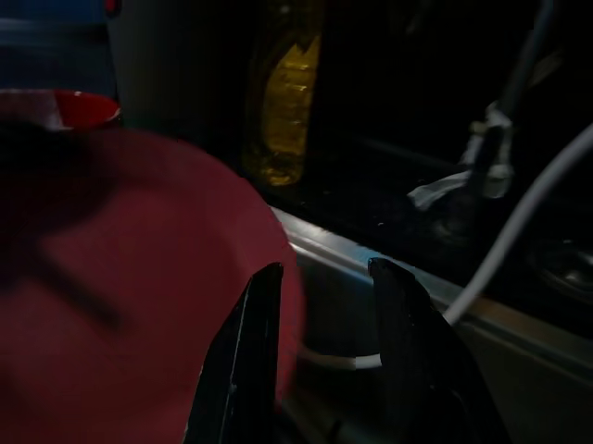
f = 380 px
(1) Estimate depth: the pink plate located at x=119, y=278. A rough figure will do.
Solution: around 22 cm
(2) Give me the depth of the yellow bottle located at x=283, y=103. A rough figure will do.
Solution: around 36 cm
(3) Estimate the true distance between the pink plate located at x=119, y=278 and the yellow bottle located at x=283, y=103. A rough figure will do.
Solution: around 23 cm
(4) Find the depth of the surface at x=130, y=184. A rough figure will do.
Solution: around 26 cm
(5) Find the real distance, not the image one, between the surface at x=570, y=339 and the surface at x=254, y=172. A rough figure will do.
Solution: around 31 cm
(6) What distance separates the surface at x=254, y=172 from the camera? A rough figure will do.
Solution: around 41 cm
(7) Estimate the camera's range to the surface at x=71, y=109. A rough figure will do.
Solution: around 37 cm
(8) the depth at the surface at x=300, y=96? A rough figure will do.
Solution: around 35 cm
